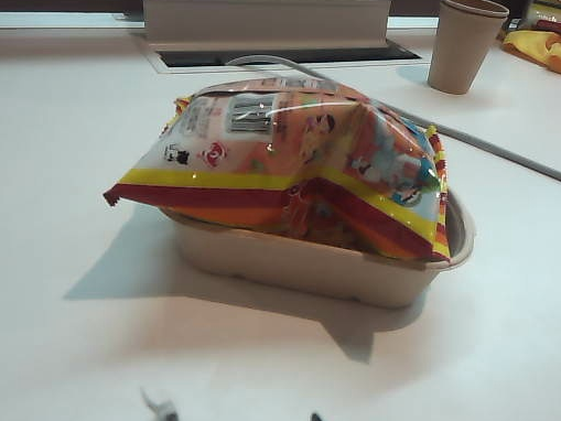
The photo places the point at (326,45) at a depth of 731 mm.
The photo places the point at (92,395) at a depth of 227 mm.
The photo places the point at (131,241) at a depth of 318 mm.
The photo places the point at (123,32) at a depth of 651 mm.
